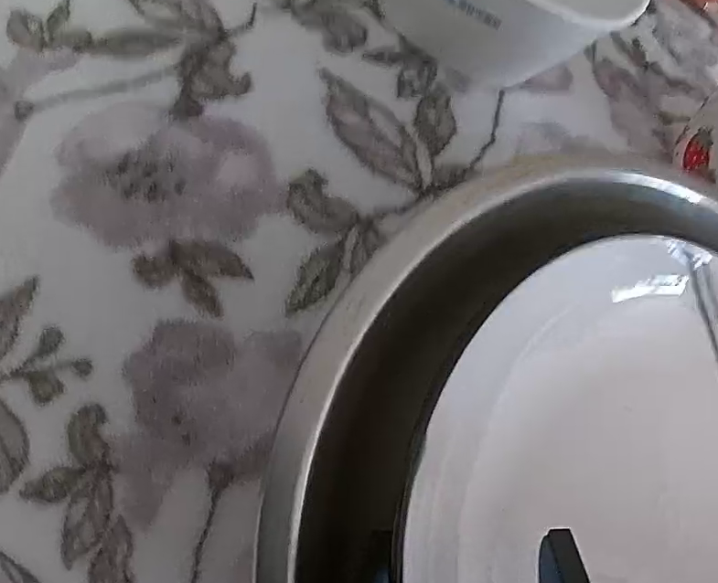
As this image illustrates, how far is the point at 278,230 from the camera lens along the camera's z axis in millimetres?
181

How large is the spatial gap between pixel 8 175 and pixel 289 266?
107 mm

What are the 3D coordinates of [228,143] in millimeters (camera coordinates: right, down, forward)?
(-46, -52, 188)

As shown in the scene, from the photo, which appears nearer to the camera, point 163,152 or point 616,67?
point 163,152

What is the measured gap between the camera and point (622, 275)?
14.6cm

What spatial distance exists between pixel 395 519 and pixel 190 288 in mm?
100

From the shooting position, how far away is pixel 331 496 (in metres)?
0.101

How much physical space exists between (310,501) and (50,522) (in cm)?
9.3

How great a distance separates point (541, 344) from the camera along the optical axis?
14.0 centimetres

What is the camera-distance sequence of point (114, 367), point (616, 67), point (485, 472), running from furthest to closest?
point (616, 67) → point (114, 367) → point (485, 472)

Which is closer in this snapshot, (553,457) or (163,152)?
(553,457)

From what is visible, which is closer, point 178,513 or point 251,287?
point 178,513

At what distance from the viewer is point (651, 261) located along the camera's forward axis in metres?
0.148

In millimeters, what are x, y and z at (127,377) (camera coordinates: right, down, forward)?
(-69, 22, 154)

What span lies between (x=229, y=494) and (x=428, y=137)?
0.145 meters

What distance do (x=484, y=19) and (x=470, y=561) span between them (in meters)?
0.179

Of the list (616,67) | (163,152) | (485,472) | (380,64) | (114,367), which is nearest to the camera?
(485,472)

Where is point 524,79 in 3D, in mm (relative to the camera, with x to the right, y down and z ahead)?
(67, -95, 226)

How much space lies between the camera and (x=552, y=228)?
136mm

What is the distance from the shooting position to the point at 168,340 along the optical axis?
161mm

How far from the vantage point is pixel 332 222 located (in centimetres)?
18.7

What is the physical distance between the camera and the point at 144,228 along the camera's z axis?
17.0 cm

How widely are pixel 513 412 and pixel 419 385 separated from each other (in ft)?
0.129
